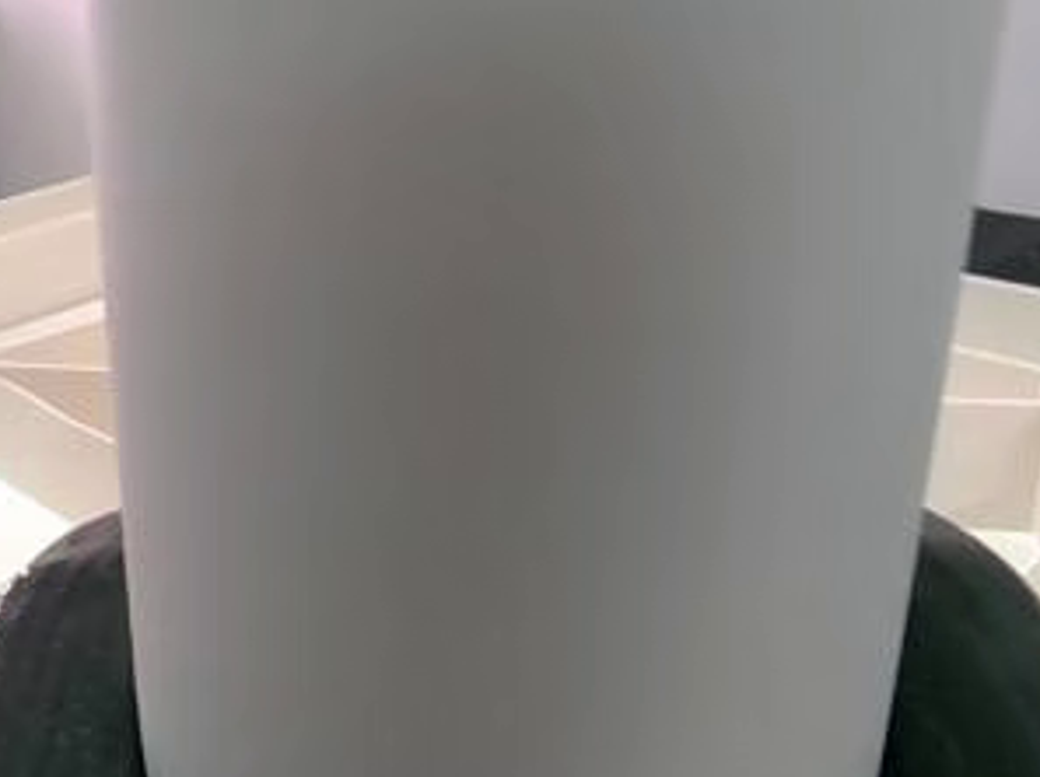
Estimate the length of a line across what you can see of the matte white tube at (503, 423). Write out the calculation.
True span ≈ 3.3 cm
Opposite edges: (124, 423), (929, 423)
Apparent span = 929 − 124 = 805 px
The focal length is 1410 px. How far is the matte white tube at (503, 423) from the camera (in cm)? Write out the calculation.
Depth = focal length × true span ÷ apparent span = 1410 × 3.3 ÷ 805 = 5.8 cm
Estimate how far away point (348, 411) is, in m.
0.053
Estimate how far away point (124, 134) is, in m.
0.057
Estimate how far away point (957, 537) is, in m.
0.073
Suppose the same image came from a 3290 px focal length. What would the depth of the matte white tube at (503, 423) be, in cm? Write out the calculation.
Depth = focal length × true span ÷ apparent span = 3290 × 3.3 ÷ 805 = 13.5 cm
